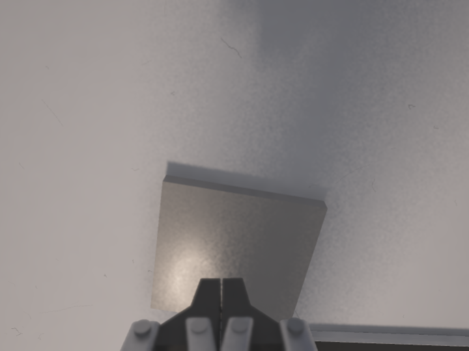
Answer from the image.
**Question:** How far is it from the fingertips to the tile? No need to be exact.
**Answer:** Roughly 8 cm

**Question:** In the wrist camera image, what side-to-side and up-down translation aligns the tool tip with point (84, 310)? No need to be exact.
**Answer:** Left by 10 cm / down by 9 cm

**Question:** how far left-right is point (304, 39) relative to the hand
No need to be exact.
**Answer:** Right by 4 cm

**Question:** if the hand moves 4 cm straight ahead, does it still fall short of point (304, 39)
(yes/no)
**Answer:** Yes

